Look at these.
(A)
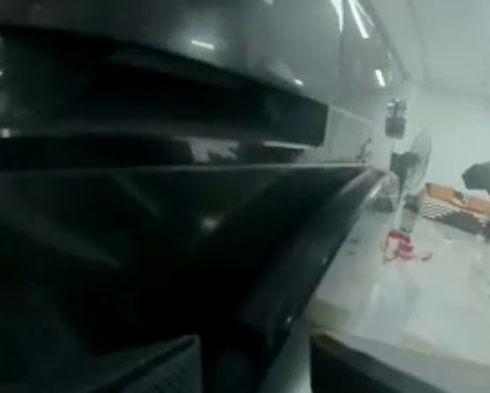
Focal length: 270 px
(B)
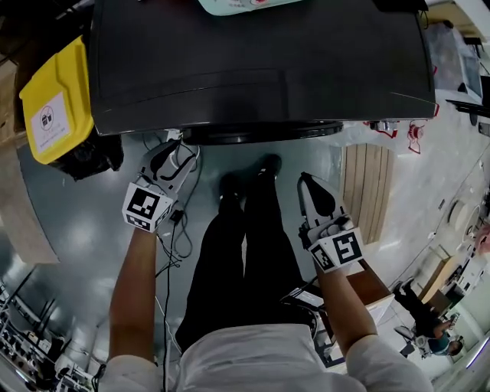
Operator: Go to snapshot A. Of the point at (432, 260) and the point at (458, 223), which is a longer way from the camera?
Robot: Probably the point at (458, 223).
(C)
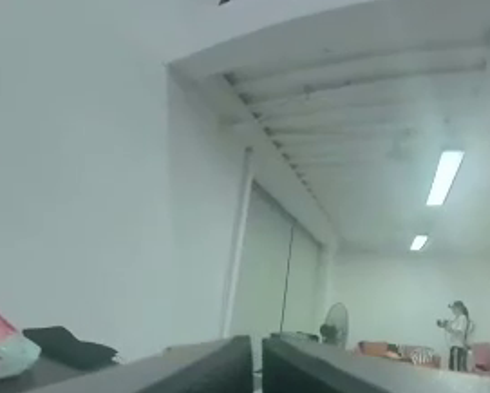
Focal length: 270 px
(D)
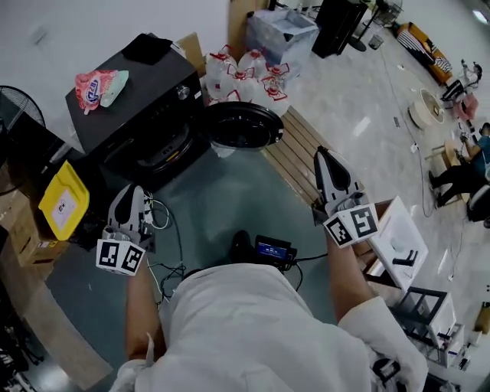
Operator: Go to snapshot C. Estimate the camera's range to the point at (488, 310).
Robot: Roughly 4.06 meters.
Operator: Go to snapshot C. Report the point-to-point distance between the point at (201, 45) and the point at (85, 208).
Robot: Straight line: 1.11 meters.
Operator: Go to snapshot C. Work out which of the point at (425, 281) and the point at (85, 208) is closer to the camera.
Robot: The point at (85, 208) is in front.
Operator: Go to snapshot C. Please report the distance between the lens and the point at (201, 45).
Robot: Maybe 1.49 meters.
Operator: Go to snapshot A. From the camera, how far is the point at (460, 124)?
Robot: Roughly 4.57 meters from the viewpoint.
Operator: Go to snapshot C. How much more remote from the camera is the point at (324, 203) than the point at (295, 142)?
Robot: By about 1.42 meters.
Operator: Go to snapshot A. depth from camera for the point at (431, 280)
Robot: Its depth is about 2.26 meters.
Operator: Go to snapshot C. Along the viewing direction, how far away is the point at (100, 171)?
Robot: Somewhere near 1.23 meters.
